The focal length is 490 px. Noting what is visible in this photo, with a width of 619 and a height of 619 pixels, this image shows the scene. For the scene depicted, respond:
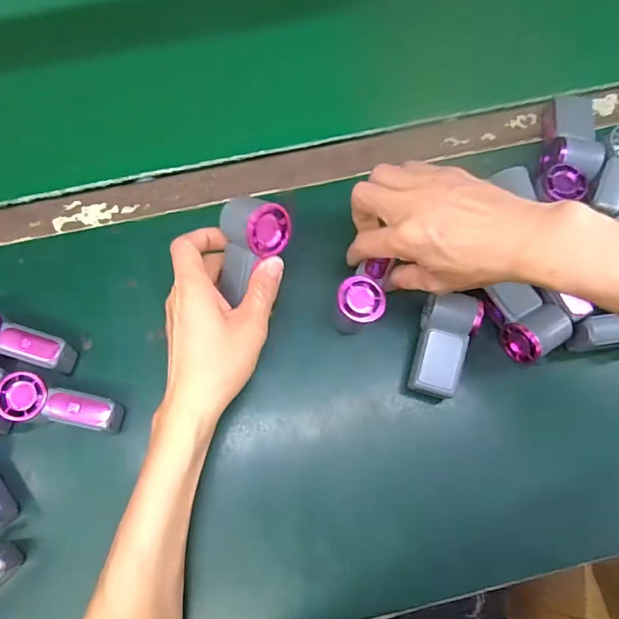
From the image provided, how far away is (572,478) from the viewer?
1.504ft

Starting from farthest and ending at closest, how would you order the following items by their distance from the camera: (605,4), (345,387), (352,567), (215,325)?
(605,4) > (345,387) > (352,567) > (215,325)

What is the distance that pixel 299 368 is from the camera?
0.44m

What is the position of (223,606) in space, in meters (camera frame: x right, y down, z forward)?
(-0.072, 0.247, 0.374)

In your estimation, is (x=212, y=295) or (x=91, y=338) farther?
(x=91, y=338)

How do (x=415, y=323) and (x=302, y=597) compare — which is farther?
(x=415, y=323)

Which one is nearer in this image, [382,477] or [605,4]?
[382,477]

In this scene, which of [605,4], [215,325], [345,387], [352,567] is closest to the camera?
[215,325]

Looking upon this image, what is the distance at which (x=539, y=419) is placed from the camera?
47.0cm

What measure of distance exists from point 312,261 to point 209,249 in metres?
0.12

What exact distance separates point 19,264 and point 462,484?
455mm

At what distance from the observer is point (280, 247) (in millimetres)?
391

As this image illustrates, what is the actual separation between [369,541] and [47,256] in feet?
1.29

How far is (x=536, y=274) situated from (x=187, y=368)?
0.25 metres

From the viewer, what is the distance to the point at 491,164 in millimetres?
537

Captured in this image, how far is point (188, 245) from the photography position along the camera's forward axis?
1.230 ft

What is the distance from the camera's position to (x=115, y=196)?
482 millimetres

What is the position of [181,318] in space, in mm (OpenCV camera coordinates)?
(-95, 7, 353)

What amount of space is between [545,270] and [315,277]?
20.2cm

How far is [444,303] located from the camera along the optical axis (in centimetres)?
43.6

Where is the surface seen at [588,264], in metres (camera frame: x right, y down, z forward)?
(0.181, -0.027, 0.345)

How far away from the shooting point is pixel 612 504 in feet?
1.48

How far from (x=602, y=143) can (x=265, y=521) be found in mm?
471
